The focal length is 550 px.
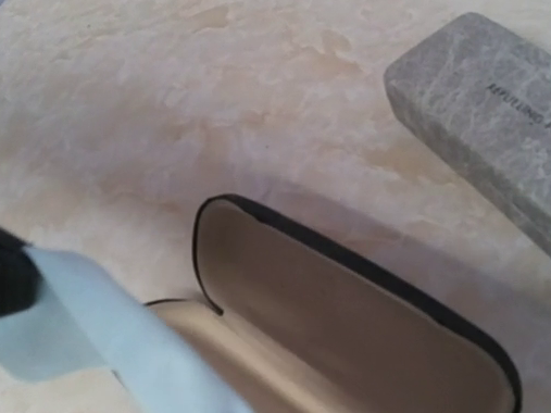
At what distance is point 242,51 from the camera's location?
0.372 meters

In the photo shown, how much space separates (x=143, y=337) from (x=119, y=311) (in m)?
0.012

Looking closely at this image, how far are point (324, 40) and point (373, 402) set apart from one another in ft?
0.759

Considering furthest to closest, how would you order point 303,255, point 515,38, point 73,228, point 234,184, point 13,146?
point 13,146 → point 73,228 → point 234,184 → point 515,38 → point 303,255

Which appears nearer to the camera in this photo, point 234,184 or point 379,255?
point 379,255

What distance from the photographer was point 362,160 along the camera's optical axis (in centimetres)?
28.9

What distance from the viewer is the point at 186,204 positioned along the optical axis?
316mm

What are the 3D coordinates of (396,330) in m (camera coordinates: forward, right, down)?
(0.194, 0.043, 0.045)

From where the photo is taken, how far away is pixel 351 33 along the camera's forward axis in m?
0.344

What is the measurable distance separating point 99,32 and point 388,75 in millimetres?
295

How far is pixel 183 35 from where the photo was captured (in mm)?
408

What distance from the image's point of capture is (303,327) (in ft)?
0.744

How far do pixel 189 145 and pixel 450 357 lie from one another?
21.6cm

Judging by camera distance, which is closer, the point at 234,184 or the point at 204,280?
the point at 204,280

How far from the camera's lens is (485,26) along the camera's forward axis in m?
0.263

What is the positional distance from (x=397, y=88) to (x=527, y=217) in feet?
0.288

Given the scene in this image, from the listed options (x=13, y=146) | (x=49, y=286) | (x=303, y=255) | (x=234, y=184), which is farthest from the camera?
(x=13, y=146)

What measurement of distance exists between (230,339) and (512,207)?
14.3cm

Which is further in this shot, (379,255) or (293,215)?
(293,215)

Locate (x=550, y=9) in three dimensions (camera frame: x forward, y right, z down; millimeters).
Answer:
(299, 163, -118)

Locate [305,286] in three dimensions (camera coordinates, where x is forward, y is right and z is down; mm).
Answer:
(221, 12, 32)

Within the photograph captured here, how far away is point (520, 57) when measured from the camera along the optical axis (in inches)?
9.64

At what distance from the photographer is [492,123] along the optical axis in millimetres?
231
